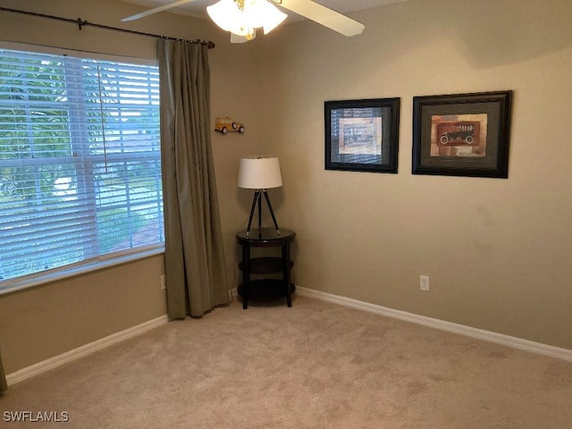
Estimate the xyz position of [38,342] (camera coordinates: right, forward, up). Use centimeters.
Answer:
(-154, 287, -80)

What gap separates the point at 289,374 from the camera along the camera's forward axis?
2.84m

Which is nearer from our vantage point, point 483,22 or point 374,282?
point 483,22

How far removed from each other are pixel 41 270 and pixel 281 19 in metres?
2.13

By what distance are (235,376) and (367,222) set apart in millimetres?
1602

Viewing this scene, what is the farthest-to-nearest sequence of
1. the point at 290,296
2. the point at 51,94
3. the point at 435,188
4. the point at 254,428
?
1. the point at 290,296
2. the point at 435,188
3. the point at 51,94
4. the point at 254,428

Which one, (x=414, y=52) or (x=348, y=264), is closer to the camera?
(x=414, y=52)

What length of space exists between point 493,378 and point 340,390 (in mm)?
933

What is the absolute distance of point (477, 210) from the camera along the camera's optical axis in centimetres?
316

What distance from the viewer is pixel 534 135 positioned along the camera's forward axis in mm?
2881

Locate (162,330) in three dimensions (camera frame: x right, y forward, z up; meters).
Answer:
(-0.94, 3.49, -0.87)

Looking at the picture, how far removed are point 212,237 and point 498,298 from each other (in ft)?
7.16

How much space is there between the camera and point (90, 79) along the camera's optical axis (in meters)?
2.99

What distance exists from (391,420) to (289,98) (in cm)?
265

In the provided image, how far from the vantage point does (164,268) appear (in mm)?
3570

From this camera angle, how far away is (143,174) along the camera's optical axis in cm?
341

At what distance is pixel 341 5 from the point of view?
332cm

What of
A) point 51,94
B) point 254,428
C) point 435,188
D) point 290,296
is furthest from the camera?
point 290,296

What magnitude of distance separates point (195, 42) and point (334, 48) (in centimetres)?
108

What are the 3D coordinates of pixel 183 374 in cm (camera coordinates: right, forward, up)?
(-63, 286, -99)

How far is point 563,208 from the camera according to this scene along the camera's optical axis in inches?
112

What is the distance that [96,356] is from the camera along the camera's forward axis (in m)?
3.10
